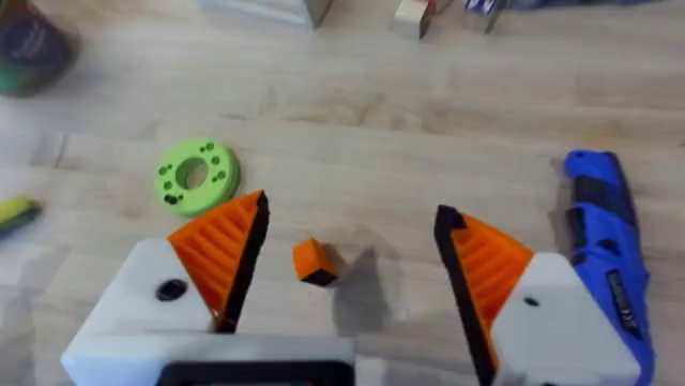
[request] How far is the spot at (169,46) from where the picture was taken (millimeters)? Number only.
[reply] 507
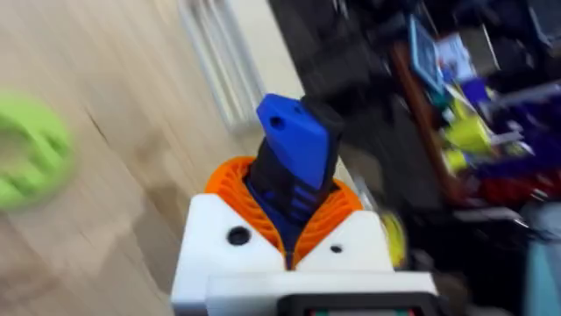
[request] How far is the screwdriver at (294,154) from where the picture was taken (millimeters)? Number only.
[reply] 166
